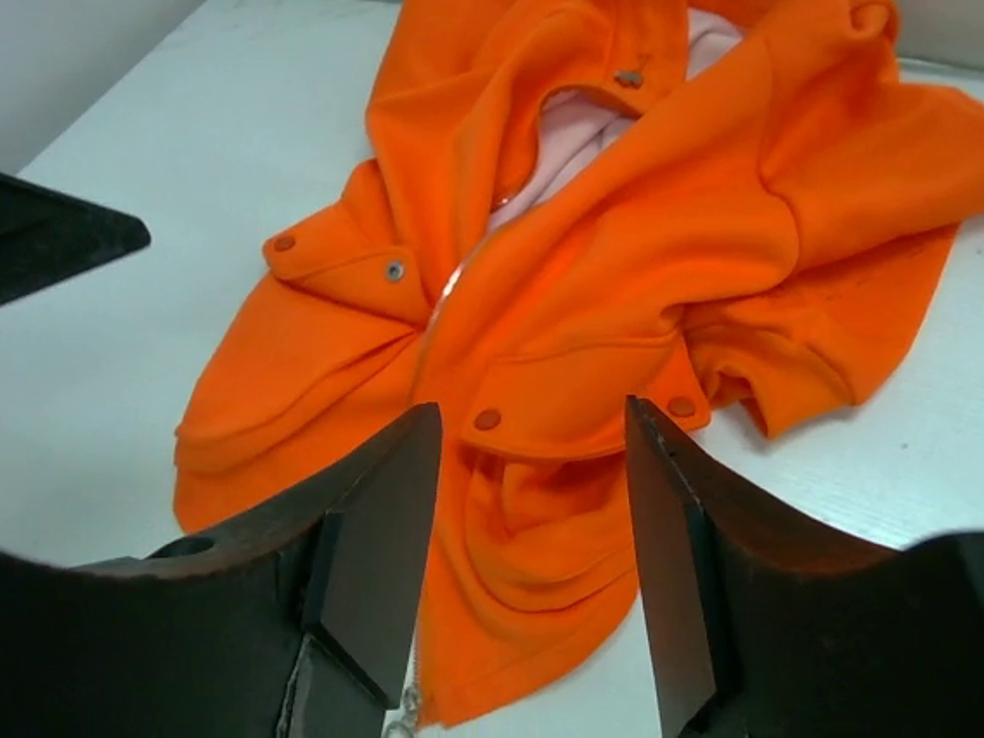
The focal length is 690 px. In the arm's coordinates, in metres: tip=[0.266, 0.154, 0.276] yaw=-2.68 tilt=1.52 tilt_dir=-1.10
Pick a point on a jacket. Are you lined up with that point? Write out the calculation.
Jacket: pixel (747, 253)
Going straight down, the gripper lands at: (631, 658)
Error right in the picture ≈ 0.089 m
Error up in the picture ≈ 0.206 m
Picture right, in the arm's axes = (cos(yaw), sin(yaw)) = (cos(-2.68), sin(-2.68)) = (-0.895, -0.445)
Picture up, in the arm's axes = (-sin(yaw), cos(yaw)) = (0.445, -0.895)
Move = error right × picture right + error up × picture up = 0.089 × (-0.895, -0.445) + 0.206 × (0.445, -0.895) = (0.012, -0.224) m
New position = tip + move = (0.266, 0.154) + (0.012, -0.224) = (0.278, -0.070) m
Distance to move = √(0.012² + (-0.224)²) = 0.224 m
Lined up (within 0.02 m)? 0.224 ≥ 0.02, so no
